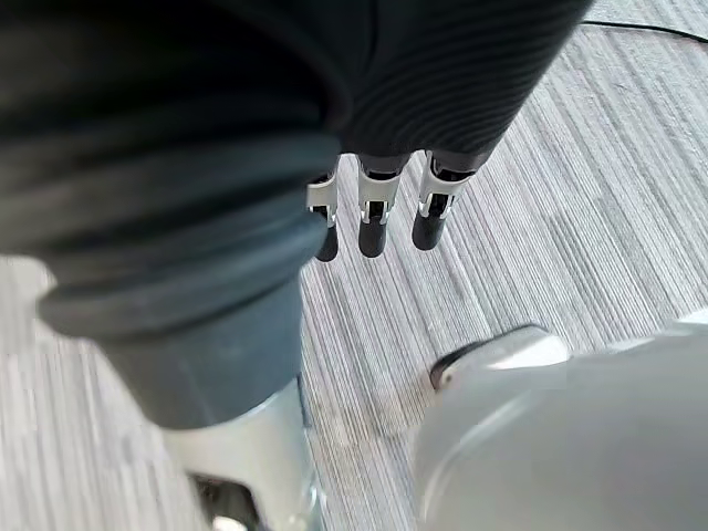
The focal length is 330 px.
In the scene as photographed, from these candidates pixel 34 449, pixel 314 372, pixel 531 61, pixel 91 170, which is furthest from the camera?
pixel 34 449

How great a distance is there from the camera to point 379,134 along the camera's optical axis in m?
0.08

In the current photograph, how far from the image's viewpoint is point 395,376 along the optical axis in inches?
21.08

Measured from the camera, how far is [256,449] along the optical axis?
0.07 metres

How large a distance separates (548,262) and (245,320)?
1.739ft

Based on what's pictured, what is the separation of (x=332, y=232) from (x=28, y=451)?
1.19 m

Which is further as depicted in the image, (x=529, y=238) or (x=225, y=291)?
(x=529, y=238)

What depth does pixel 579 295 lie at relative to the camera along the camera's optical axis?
0.47 metres

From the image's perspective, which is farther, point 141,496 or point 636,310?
point 141,496

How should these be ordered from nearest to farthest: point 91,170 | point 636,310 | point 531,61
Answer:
point 91,170, point 531,61, point 636,310

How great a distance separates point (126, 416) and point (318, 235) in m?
0.86

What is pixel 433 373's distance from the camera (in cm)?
51.8

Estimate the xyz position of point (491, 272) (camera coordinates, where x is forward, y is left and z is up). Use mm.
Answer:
(511, -222, 10)

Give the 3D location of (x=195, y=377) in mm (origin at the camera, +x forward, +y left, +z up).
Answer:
(62, 28, -18)

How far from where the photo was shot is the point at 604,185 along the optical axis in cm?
47.8

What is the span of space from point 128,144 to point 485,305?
52.4 centimetres

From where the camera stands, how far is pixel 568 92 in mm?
503

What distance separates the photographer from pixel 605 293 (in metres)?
0.46

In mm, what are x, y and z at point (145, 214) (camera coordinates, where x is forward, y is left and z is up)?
(51, 31, 10)

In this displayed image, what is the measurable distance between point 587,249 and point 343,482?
1.684 ft

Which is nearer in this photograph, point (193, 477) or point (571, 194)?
point (193, 477)

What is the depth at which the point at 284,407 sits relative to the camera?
0.243ft

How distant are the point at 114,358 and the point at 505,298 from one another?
522 mm
